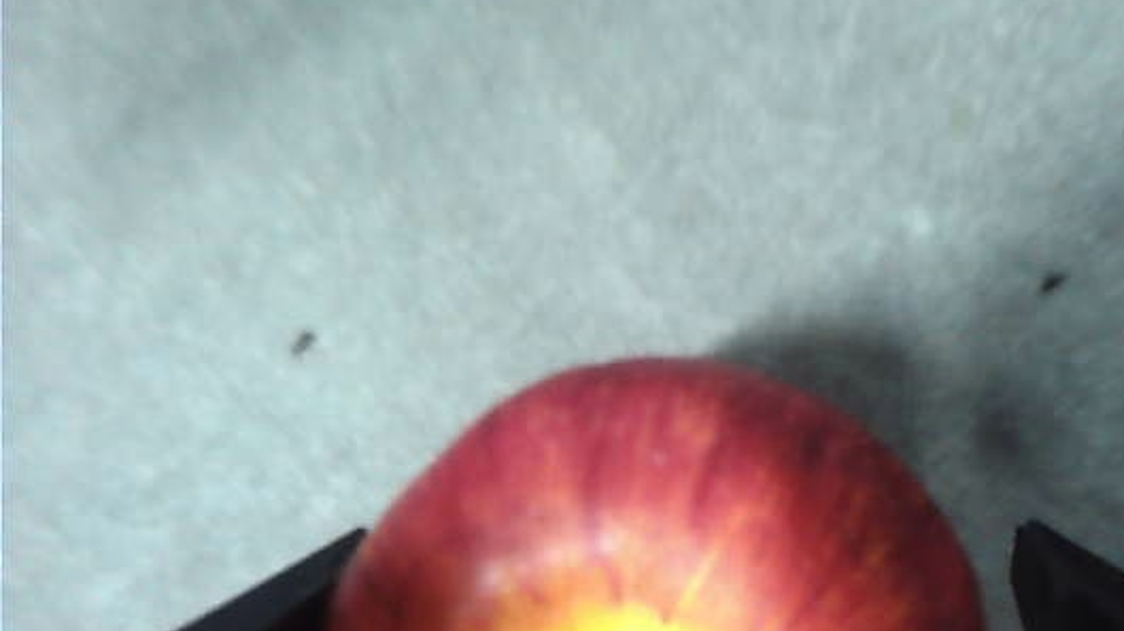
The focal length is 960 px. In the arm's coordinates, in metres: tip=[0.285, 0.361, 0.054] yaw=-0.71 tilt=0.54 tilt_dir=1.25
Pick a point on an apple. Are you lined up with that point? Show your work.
Apple: at (661, 608)
Where the gripper would land: (704, 556)
Error right in the picture: about 0.006 m (as if seen from straight overhead; perspective puts the point's pixel left of the landing spot)
Error up in the picture: about 0.001 m
Picture right, in the arm's axes = (cos(yaw), sin(yaw)) = (cos(-0.71), sin(-0.71)) = (0.758, -0.652)
Picture up, in the arm's axes = (-sin(yaw), cos(yaw)) = (0.652, 0.758)
Move = error right * picture right + error up * picture up = 0.006 * (0.758, -0.652) + 0.001 * (0.652, 0.758) = (0.005, -0.003) m
New position = tip + move = (0.285, 0.361) + (0.005, -0.003) = (0.290, 0.358) m
Distance to move = sqrt(0.005^2 + (-0.003)^2) = 0.006 m
Lined up (within 0.02 m)? 0.006 < 0.02, so yes
